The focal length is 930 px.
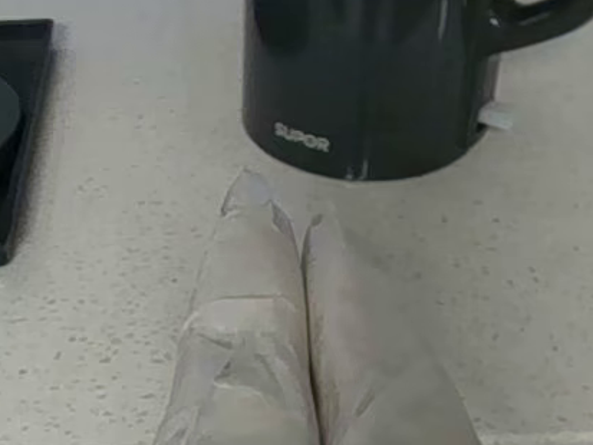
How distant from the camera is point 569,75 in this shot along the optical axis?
577 mm

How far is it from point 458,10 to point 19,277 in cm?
23.4

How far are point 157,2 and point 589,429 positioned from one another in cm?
40.2

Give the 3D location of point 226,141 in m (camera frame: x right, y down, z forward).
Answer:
(-0.039, -0.043, 0.504)

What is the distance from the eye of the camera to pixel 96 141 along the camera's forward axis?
0.497 m

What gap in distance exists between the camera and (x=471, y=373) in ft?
1.270

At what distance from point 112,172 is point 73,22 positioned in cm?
16.8

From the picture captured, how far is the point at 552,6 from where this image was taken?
0.456m

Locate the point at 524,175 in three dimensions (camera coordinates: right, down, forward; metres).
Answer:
(0.117, -0.023, 0.496)

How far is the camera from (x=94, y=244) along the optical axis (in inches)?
16.99

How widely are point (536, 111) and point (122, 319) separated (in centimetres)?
27.7

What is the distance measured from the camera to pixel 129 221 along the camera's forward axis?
0.446 metres

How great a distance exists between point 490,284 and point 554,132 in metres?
0.137

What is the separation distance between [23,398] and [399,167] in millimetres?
225

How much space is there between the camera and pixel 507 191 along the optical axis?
0.484 metres

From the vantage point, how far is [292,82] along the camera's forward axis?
46.7 centimetres

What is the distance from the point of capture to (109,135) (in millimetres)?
502

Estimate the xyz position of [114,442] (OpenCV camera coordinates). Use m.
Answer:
(-0.070, 0.085, 0.346)
